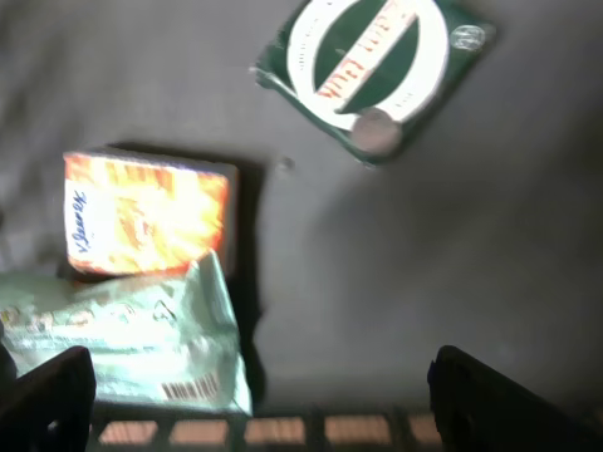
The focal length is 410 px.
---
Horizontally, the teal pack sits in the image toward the left.
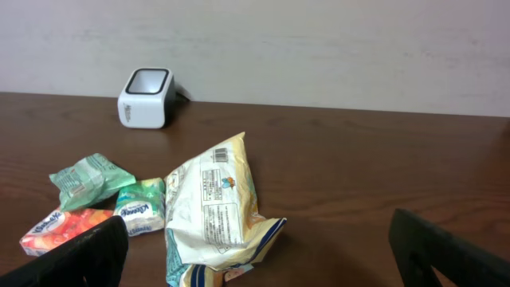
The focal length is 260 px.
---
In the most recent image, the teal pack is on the left.
